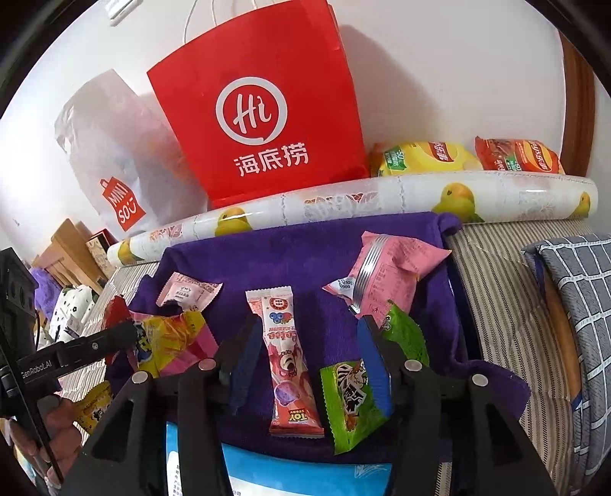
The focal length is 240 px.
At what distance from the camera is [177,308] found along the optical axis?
0.239m

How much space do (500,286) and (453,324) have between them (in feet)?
0.305

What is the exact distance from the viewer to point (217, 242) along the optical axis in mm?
266

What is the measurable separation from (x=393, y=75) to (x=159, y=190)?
379 millimetres

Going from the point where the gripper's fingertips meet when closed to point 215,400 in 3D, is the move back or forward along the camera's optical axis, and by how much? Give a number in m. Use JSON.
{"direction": "back", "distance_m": 0.071}

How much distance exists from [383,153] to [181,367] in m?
0.323

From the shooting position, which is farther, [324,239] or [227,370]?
[324,239]

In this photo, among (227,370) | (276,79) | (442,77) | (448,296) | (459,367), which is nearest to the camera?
(227,370)

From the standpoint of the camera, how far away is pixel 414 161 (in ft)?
0.853

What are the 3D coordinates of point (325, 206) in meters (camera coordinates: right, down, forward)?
(0.014, -0.052, 0.230)

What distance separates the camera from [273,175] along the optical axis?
27.3 centimetres

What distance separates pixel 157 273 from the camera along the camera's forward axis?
9.88 inches

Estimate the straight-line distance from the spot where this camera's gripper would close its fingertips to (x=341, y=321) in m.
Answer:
0.063

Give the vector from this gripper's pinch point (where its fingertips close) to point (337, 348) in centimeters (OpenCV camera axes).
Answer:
(1.9, 3.2, 4.1)

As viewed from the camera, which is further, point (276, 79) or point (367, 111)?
point (367, 111)

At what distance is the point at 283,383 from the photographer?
0.141 meters

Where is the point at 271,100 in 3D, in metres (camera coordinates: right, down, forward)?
(-0.041, -0.164, 0.201)

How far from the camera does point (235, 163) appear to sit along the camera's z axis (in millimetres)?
266

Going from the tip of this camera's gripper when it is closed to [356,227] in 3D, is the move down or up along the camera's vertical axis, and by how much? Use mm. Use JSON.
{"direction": "up", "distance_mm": 67}

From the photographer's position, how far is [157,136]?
0.849 feet

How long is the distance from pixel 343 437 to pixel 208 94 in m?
0.323

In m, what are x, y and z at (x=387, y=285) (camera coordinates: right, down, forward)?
(0.053, 0.018, 0.156)

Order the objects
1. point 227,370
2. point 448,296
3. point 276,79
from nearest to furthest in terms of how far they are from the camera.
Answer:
point 227,370, point 448,296, point 276,79

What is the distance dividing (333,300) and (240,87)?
23.6cm

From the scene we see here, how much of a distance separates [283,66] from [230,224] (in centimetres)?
18.4

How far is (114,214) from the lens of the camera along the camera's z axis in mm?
308

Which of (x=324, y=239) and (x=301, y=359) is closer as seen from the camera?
(x=301, y=359)
